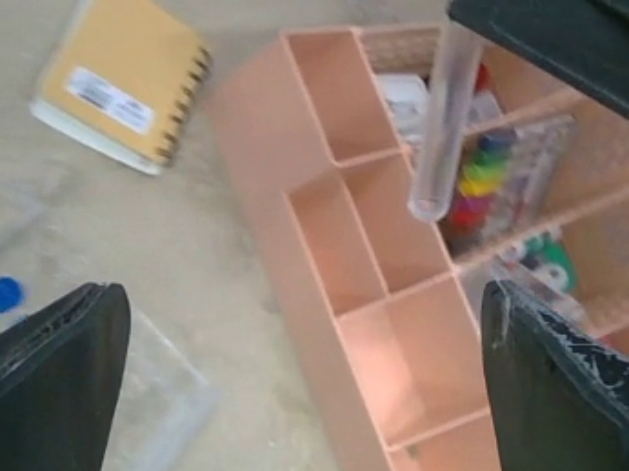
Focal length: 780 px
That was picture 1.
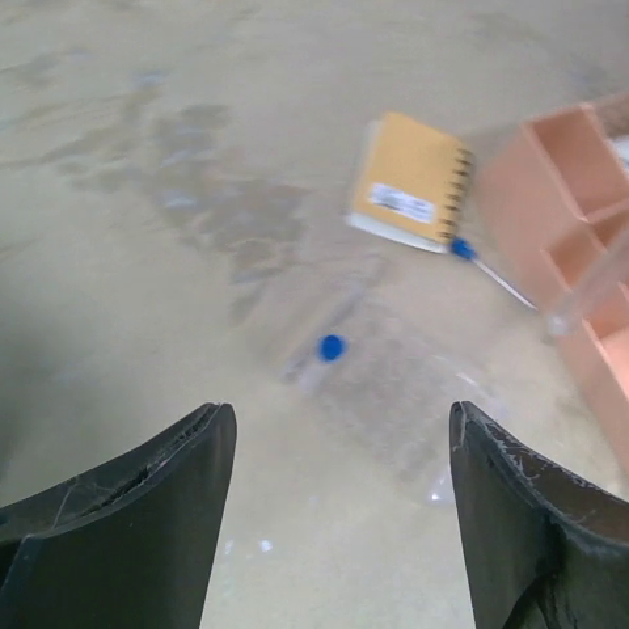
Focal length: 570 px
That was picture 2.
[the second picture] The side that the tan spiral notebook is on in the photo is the right.
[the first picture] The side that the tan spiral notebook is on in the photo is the left.
